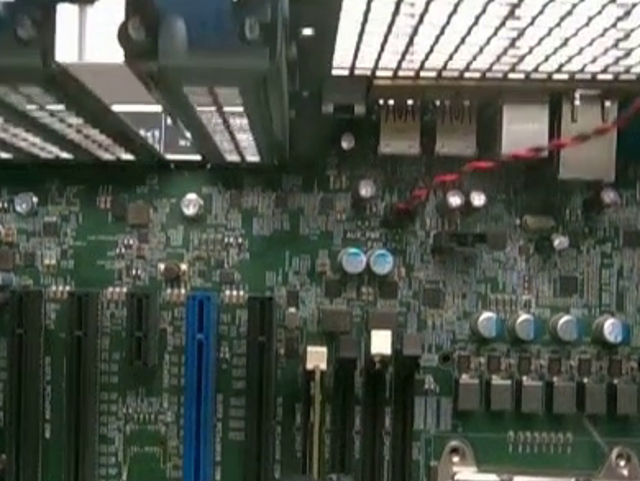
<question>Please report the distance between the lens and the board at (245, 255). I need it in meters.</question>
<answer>0.222 meters, roughly.</answer>
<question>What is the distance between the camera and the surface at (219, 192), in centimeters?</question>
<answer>That's 22.3 centimeters.</answer>
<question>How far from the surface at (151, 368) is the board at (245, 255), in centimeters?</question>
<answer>approx 5.1 centimeters</answer>
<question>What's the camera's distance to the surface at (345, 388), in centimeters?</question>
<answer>That's 21.8 centimeters.</answer>
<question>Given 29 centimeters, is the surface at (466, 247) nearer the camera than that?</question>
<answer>Yes.</answer>
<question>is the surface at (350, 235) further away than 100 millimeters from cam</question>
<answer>Yes.</answer>
